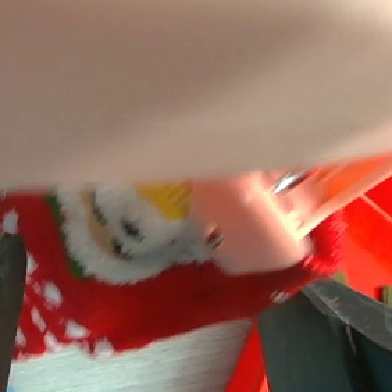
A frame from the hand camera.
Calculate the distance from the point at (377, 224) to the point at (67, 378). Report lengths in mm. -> 375 mm
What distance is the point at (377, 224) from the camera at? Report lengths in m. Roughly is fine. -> 0.61 m
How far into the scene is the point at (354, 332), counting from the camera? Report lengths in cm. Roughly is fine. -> 9 cm
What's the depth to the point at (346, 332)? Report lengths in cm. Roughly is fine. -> 9 cm
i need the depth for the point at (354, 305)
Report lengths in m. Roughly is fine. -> 0.10 m
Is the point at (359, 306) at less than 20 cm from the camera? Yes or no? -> yes
